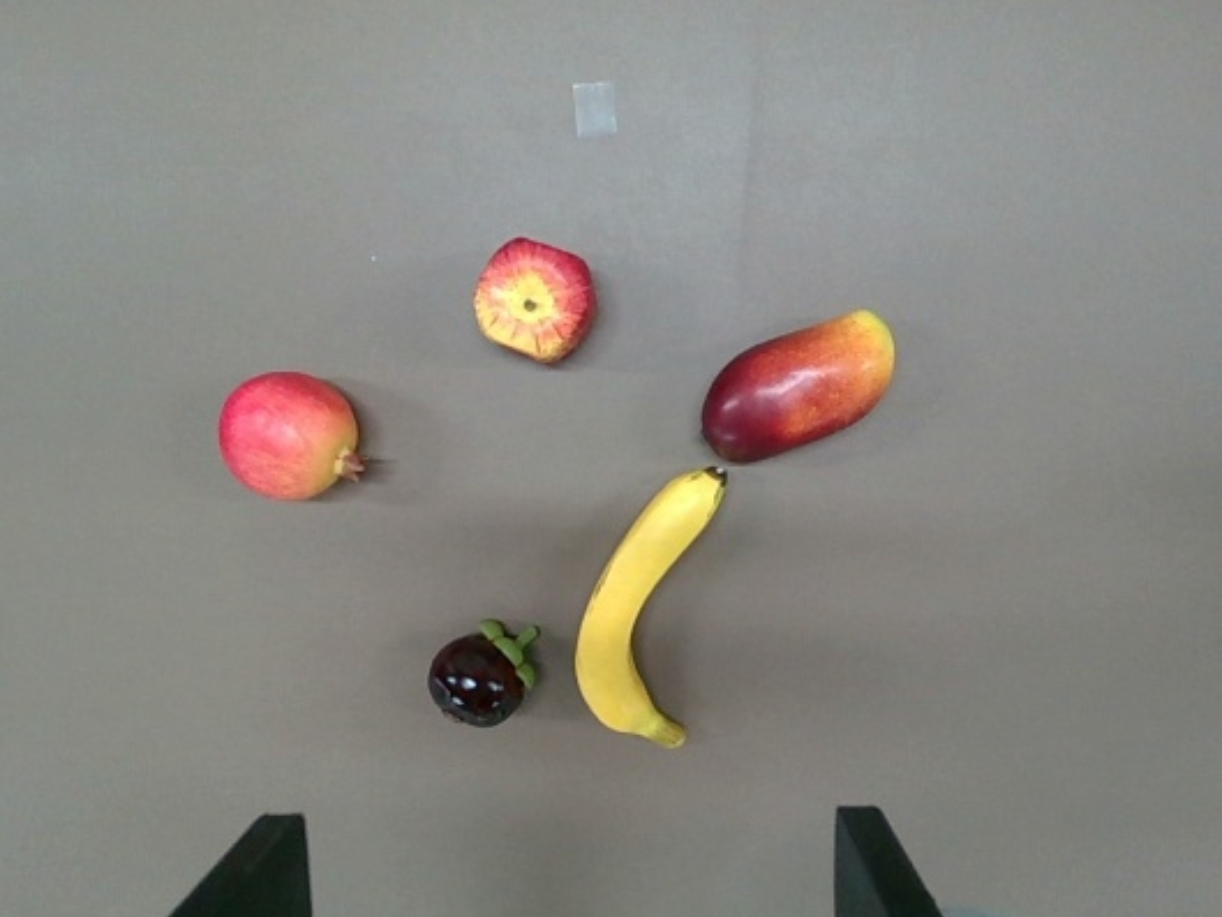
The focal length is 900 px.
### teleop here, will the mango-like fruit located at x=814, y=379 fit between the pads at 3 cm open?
no

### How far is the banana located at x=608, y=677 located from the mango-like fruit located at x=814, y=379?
The distance is about 22 cm.

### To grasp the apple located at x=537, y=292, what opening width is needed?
7 cm wide.

